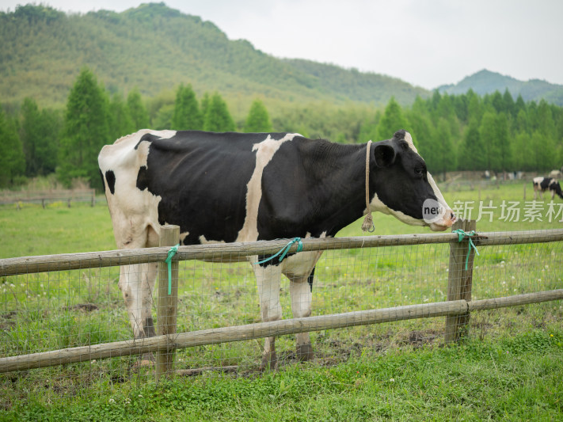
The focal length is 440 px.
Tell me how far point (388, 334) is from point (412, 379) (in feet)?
4.31

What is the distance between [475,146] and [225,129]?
83.8 feet

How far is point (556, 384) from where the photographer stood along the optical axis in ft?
13.0

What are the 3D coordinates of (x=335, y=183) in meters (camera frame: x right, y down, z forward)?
(0.57, -0.30, 4.68)

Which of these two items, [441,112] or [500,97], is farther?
[441,112]

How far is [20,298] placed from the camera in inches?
265

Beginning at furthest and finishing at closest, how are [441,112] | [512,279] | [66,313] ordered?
[441,112] > [512,279] > [66,313]

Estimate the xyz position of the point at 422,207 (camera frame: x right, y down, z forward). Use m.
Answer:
(1.44, -0.03, 4.49)

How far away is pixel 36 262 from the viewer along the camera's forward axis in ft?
10.9

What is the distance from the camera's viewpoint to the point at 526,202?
15.9 meters

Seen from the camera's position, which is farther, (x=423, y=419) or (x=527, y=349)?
(x=527, y=349)

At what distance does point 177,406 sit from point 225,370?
106 centimetres

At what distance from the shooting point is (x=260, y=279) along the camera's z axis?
4515 mm

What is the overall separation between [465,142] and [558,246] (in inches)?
1408

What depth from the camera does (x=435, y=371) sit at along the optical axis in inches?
168

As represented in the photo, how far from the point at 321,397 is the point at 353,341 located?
1581 mm

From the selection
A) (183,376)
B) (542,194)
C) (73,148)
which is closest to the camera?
(183,376)

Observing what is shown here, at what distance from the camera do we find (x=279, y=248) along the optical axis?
13.7 ft

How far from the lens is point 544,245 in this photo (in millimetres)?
7438

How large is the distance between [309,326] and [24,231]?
15141 millimetres

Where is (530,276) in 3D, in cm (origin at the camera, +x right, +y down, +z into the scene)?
(416, 110, 733)

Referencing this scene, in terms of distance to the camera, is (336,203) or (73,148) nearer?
(336,203)

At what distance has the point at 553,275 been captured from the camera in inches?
258
